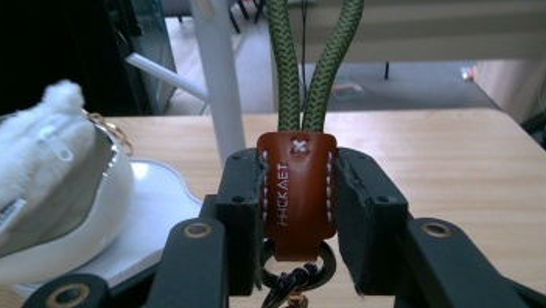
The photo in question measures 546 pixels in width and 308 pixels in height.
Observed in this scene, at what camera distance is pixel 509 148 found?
1.249 ft

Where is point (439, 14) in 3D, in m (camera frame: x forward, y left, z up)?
(1.379, -0.676, 0.566)

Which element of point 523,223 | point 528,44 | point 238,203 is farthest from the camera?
point 528,44

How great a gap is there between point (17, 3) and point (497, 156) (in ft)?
4.556

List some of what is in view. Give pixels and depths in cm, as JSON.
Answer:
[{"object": "upright post", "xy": [218, 58], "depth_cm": 19.5}, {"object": "white fluffy pouch", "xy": [27, 171], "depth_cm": 18.9}]

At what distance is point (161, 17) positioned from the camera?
5.976 feet

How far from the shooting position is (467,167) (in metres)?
0.358

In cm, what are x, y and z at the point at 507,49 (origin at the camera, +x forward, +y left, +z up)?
(143.4, -99.3, 44.4)

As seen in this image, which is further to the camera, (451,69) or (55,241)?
(451,69)

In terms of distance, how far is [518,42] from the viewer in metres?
1.416

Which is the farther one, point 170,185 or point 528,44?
point 528,44

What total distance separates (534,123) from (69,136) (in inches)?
58.14

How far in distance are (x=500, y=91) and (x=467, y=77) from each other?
0.321 m

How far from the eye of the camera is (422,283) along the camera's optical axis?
6.2cm

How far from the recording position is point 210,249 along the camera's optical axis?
2.49 inches

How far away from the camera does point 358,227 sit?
7.8 cm

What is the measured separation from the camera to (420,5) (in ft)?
4.474

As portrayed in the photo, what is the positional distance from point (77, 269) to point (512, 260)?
34.1 centimetres
